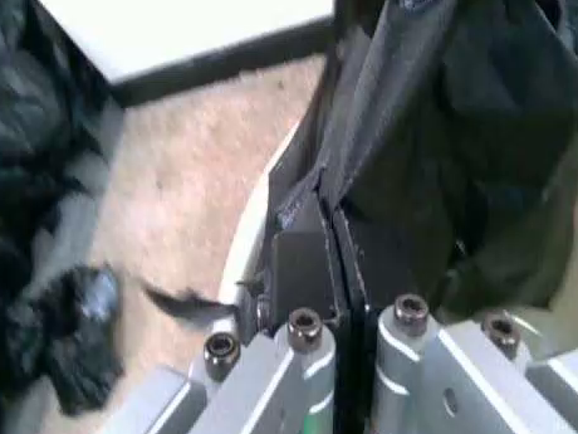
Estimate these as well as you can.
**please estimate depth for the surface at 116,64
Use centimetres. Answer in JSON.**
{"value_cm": 72.1}

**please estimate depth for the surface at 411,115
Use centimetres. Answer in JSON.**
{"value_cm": 12.3}

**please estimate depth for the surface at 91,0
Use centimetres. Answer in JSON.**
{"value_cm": 61.9}

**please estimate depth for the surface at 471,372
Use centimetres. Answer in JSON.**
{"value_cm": 6.9}

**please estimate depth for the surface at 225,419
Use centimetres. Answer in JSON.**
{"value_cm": 6.6}

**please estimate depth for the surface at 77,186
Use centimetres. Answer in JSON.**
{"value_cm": 74.5}

